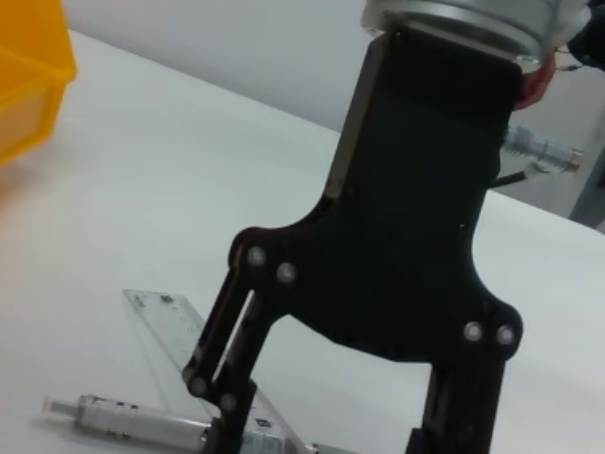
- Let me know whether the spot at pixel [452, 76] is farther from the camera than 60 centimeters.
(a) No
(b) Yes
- a
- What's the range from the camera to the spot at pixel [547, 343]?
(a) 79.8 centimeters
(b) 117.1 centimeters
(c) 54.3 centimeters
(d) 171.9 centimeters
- c
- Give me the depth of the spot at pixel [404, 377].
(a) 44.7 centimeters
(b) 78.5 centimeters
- a
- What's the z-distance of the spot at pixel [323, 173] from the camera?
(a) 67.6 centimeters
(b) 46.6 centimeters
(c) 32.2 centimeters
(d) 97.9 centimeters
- a
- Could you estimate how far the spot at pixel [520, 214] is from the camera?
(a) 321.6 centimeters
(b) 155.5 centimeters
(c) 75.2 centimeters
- c
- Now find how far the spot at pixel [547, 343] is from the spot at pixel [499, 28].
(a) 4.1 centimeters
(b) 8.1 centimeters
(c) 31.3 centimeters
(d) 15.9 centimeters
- c
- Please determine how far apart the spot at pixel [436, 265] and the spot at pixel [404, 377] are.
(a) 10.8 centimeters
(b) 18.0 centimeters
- b
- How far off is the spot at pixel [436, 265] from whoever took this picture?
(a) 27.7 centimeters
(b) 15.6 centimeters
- a
